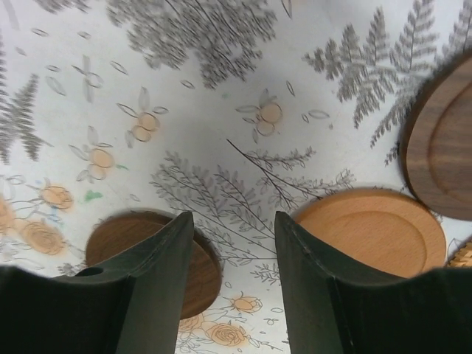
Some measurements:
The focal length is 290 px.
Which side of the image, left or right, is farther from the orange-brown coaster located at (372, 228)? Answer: Left.
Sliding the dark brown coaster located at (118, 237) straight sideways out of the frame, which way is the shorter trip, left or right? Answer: Left.
